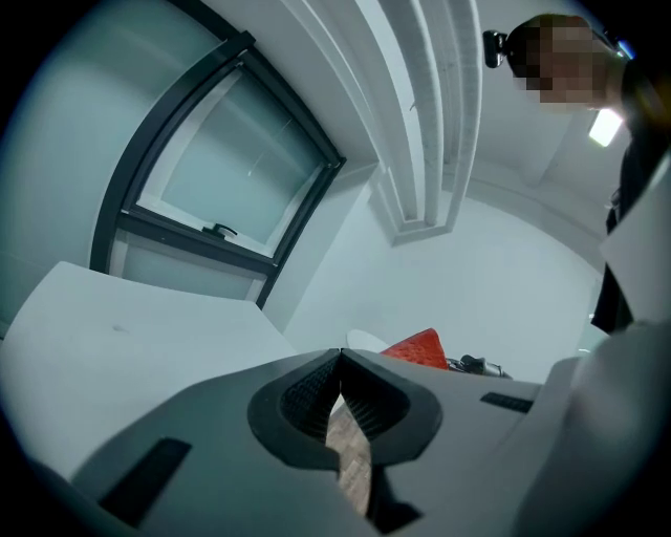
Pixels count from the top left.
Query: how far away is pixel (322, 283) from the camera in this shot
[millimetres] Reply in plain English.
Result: Measured from the camera, pixel (322, 283) is 920 mm away.
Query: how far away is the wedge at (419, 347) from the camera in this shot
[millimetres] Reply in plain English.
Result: Measured from the camera, the wedge at (419, 347) is 144 mm away.
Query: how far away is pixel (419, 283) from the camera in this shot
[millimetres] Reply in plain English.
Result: Measured from the camera, pixel (419, 283) is 1420 mm away.
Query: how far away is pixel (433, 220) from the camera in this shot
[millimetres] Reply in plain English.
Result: Measured from the camera, pixel (433, 220) is 1433 mm away.
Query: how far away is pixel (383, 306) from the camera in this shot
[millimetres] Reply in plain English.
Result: Measured from the camera, pixel (383, 306) is 1527 mm away.
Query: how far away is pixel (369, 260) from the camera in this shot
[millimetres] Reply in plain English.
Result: Measured from the camera, pixel (369, 260) is 1385 mm away.
